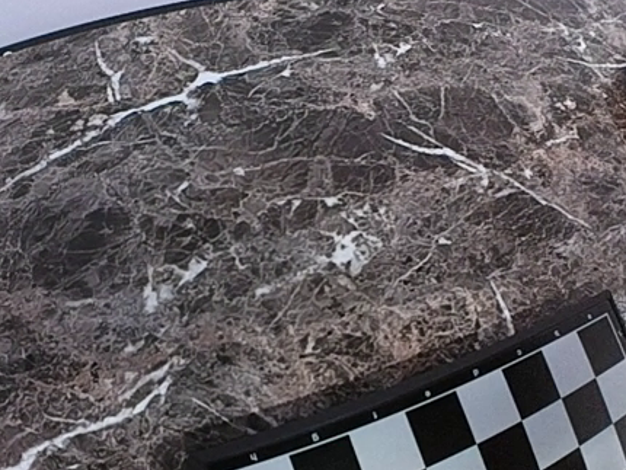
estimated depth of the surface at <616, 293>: 0.317 metres
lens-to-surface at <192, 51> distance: 0.354 metres
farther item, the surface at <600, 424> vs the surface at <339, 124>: the surface at <339, 124>
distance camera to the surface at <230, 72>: 0.349 metres
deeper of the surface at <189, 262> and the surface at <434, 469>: the surface at <189, 262>
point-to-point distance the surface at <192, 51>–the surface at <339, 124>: 0.126 metres
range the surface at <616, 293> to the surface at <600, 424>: 0.105 metres
